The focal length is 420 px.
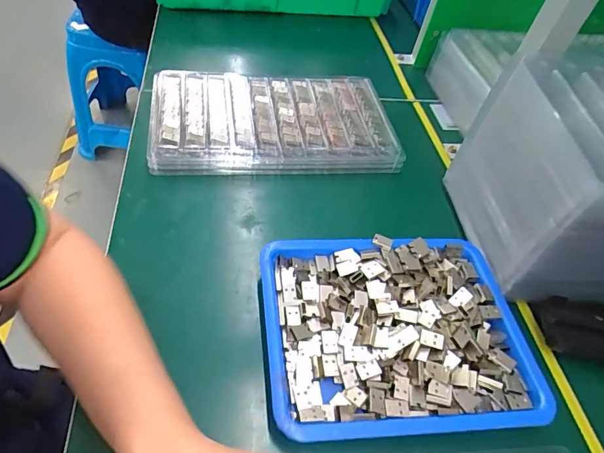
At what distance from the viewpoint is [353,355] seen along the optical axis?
342 mm

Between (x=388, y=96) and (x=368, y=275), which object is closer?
(x=368, y=275)

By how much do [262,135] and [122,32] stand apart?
2.927ft

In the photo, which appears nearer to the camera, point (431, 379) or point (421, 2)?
point (431, 379)

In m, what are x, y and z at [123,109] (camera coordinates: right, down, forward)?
(-0.813, -0.531, 1.845)

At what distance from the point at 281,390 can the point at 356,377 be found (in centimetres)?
6.0

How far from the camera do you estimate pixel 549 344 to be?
383mm

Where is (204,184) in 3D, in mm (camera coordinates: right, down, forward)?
(-112, -48, 470)

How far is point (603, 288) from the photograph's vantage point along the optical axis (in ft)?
1.29

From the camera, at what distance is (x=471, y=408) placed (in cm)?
32.4

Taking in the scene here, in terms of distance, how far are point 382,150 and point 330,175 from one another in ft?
0.22

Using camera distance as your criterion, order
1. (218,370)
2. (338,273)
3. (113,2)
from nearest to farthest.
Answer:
(218,370), (338,273), (113,2)

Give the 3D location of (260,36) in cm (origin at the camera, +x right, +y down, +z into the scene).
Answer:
(-7.5, -34.0, 74.7)

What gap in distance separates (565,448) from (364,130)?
0.36 m

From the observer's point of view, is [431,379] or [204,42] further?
[204,42]

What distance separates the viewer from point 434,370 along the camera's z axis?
13.22 inches

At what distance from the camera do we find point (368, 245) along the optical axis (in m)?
0.41

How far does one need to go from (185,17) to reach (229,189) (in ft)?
1.48

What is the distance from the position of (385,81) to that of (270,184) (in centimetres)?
27.9

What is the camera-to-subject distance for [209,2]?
76.0cm

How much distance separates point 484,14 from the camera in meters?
1.17

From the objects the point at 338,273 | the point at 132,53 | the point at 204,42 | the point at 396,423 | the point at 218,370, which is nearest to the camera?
the point at 396,423

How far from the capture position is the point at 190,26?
748mm
